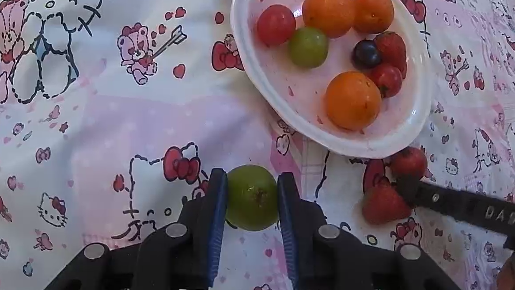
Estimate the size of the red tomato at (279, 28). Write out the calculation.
True size ≈ 2.7 cm
Edge pixels: (262, 12), (289, 38)
Apparent size = √((289 - 262)² + (38 - 12)²) = 37 px
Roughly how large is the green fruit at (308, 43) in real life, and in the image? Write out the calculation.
True size ≈ 3.1 cm
Edge pixels: (308, 27), (308, 68)
Apparent size = 68 - 27 = 41 px
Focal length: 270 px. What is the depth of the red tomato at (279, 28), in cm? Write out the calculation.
Depth = focal length × true size / apparent size = 270 × 2.7 / 37 = 19.7 cm
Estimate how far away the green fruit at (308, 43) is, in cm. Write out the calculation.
Depth = focal length × true size / apparent size = 270 × 3.1 / 41 = 20.4 cm
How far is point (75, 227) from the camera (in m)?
0.116
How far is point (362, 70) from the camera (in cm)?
22.4
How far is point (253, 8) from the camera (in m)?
0.201
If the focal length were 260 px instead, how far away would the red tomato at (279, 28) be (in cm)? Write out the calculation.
Depth = focal length × true size / apparent size = 260 × 2.7 / 37 = 19.0 cm
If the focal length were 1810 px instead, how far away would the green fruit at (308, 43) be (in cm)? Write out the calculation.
Depth = focal length × true size / apparent size = 1810 × 3.1 / 41 = 136.9 cm
